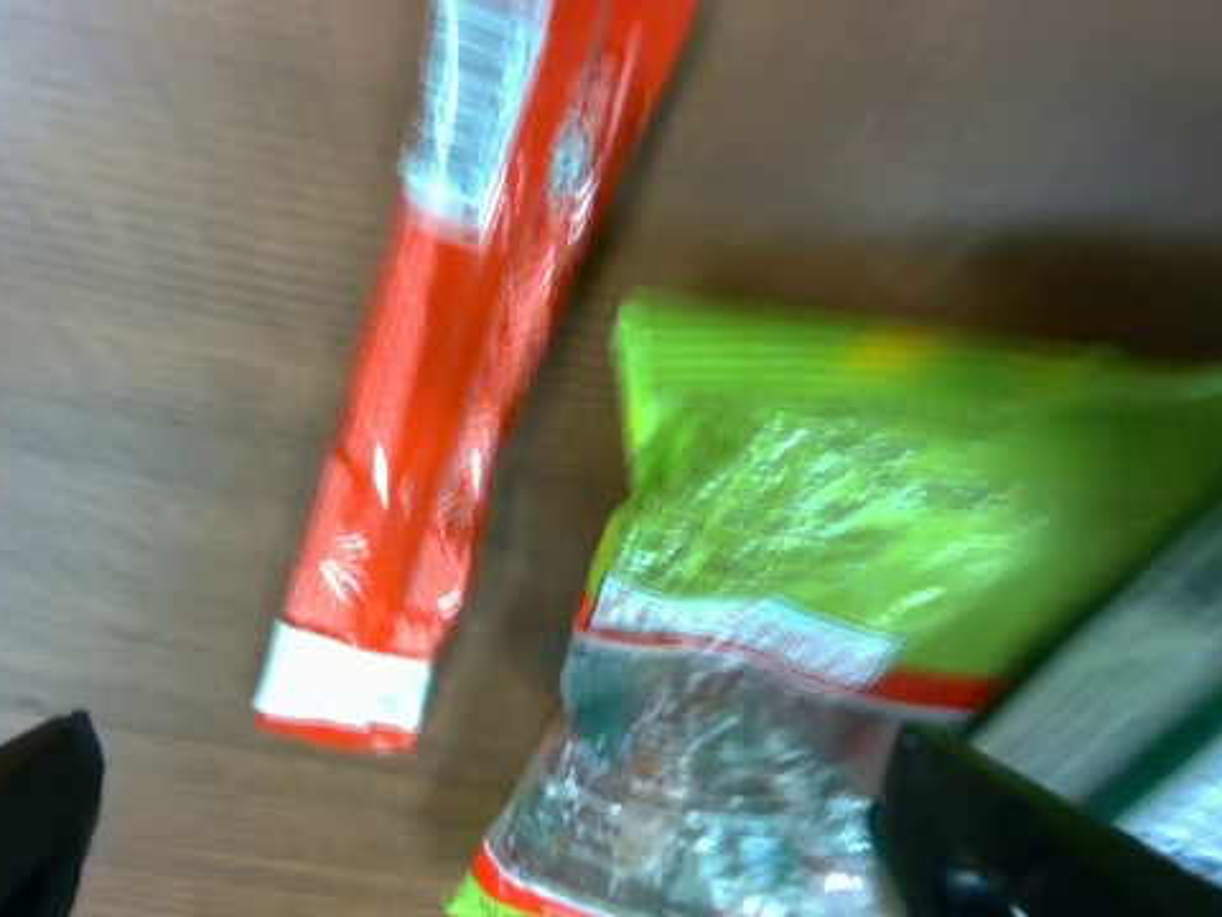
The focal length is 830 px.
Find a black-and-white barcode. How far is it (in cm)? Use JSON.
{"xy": [456, 149], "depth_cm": 11.6}
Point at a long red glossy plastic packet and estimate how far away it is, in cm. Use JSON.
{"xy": [546, 72], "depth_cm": 11.3}
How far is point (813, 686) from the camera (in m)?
0.140
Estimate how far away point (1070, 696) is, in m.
0.125
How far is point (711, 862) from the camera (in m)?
0.161
